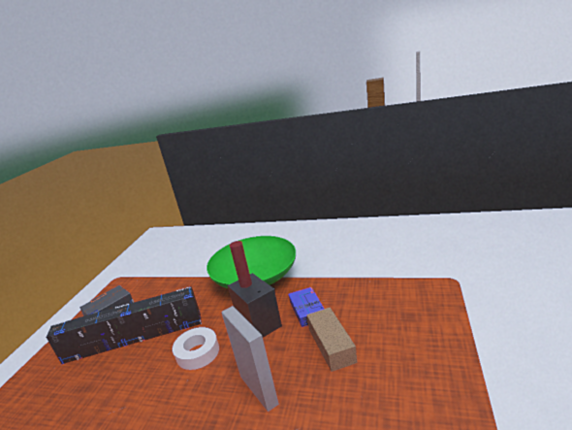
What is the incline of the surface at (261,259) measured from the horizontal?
29°

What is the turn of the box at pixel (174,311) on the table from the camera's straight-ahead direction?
80°

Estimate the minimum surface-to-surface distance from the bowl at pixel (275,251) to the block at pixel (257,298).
1 centimeter

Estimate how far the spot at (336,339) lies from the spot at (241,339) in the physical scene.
13 centimeters

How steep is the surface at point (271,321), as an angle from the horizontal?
90°

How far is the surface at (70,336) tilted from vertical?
1°

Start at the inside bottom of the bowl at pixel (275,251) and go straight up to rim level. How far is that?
4 centimeters

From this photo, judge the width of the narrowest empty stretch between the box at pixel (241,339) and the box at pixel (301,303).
10 centimeters

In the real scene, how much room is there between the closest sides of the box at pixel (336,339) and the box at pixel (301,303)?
1 centimeter

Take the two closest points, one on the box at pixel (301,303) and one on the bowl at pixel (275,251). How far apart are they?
3 centimeters

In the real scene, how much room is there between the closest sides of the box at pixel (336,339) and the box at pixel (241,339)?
8 centimeters

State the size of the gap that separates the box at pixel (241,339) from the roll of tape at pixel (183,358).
6 centimeters

